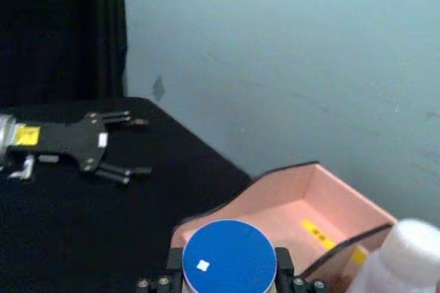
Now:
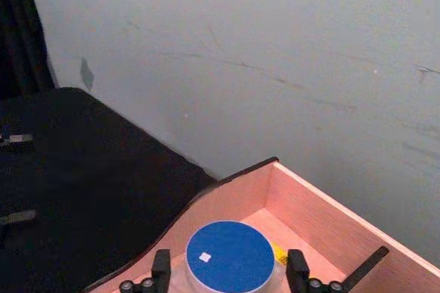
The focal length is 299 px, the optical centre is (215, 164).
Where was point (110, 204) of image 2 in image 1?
[176, 188]
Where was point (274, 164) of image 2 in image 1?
[316, 165]
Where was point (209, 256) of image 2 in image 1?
moved
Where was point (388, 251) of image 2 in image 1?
[390, 226]
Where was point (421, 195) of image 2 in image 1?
[422, 204]
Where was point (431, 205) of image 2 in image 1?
[429, 211]
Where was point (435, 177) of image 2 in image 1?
[433, 189]
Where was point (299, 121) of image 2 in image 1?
[336, 142]
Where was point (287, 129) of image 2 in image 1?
[326, 147]
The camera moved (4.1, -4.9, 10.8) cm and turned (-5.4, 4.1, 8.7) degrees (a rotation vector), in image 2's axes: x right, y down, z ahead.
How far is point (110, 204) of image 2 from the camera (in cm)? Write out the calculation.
Same point in image 1: (176, 188)
Lens distortion: small
Without the rotation = (176, 188) rotated by (5.4, -4.1, -8.7) degrees = (156, 167)
Disparity in x = 156 - 110 = 46 px
Pixels from centre = 156 - 215 = -59 px
Depth = (focal length * move right - pixels from centre * move ahead) / disparity = (299 * 4.1 - (-59) * 10.8) / 46 = (1225.9 - (-637.2)) / 46 = 1863.1 / 46 = 40.5 cm
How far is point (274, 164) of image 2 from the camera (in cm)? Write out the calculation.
Same point in image 1: (316, 165)
Lens distortion: small
Without the rotation = (316, 165) rotated by (5.4, -4.1, -8.7) degrees = (290, 124)
Disparity in y = 124 - 164 = -40 px
Pixels from centre = 124 - 164 = -40 px
Depth = (focal length * move down - pixels from centre * move ahead) / disparity = (299 * (-4.9) - (-40) * 10.8) / (-40) = (-1465.1 - (-432)) / (-40) = -1033.1 / (-40) = 25.8 cm
